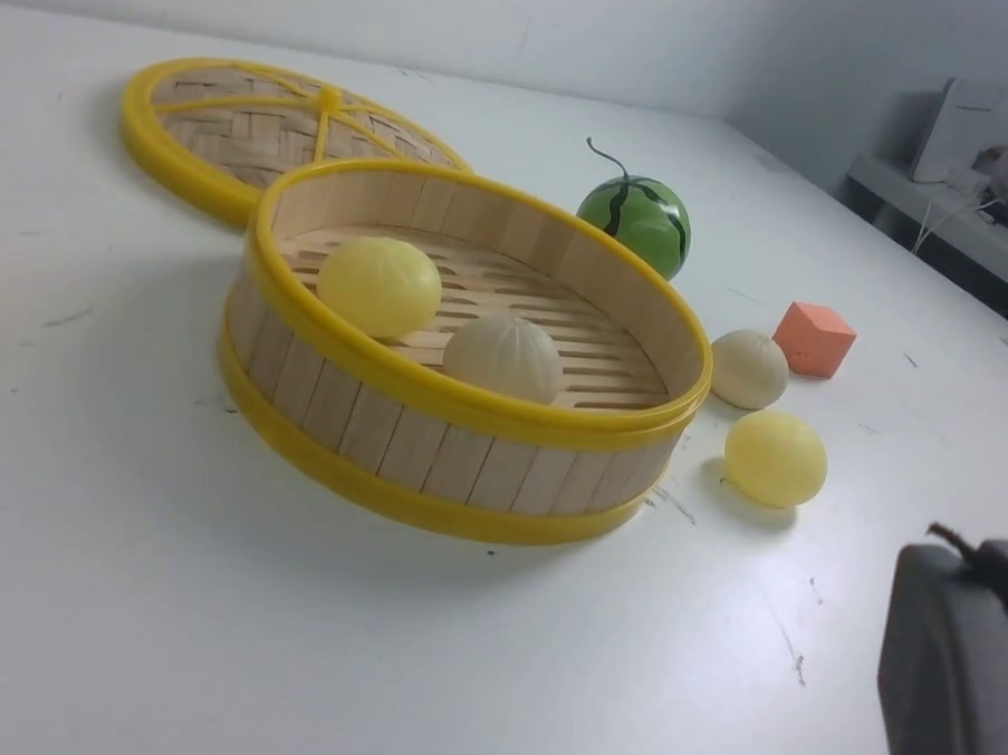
Input: How wide does the basket located at (480, 466) measure? Round it. Tell me briefly.
Output: The span of the basket located at (480, 466) from edge to edge is 20 cm.
Input: Say the depth of the basket located at (480, 466). Round it. Tell me briefly.
Output: Relative to the camera, the basket located at (480, 466) sits at a depth of 40 cm.
